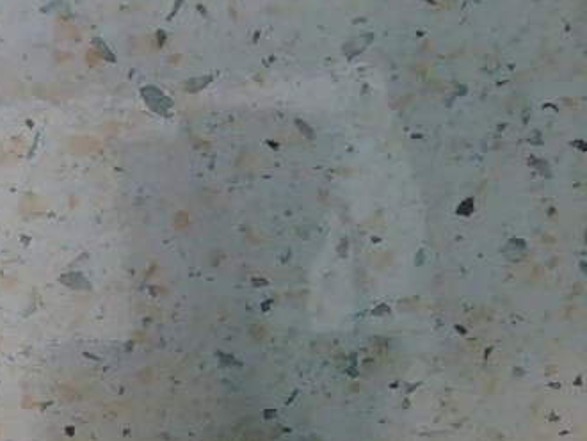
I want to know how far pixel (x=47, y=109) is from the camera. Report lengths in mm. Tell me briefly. The camera is 90 mm from pixel (x=47, y=109).
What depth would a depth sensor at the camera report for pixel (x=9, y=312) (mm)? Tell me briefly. About 91 mm from the camera.
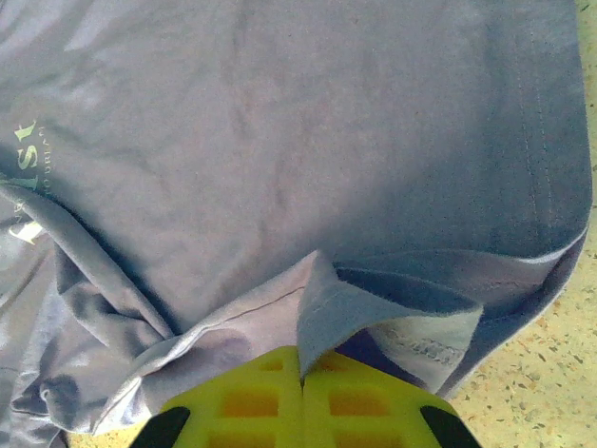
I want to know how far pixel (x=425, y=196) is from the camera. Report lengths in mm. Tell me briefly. The camera is 173 mm from pixel (x=425, y=196).
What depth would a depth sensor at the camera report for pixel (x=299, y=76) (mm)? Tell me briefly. About 209 mm from the camera.
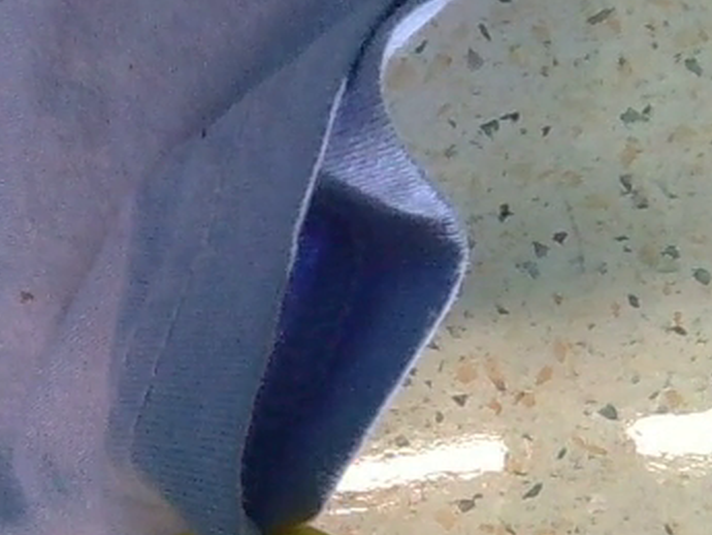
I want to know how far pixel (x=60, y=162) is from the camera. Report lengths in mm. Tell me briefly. The camera is 128 mm from pixel (x=60, y=162).
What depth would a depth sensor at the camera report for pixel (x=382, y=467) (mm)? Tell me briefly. About 134 mm from the camera.
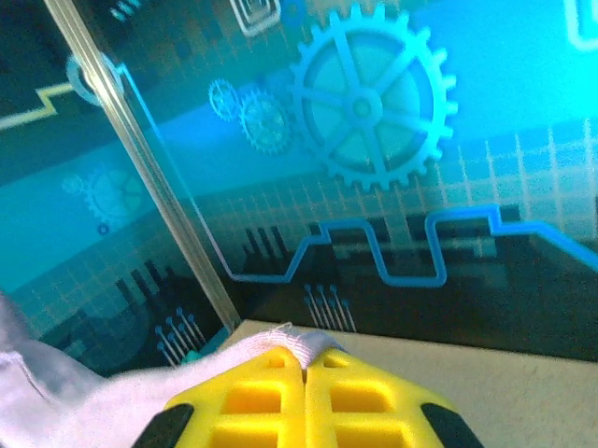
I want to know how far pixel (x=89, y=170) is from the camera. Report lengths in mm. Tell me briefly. The camera is 844 mm from pixel (x=89, y=170).
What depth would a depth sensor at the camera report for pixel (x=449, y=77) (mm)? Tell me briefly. About 496 mm from the camera.
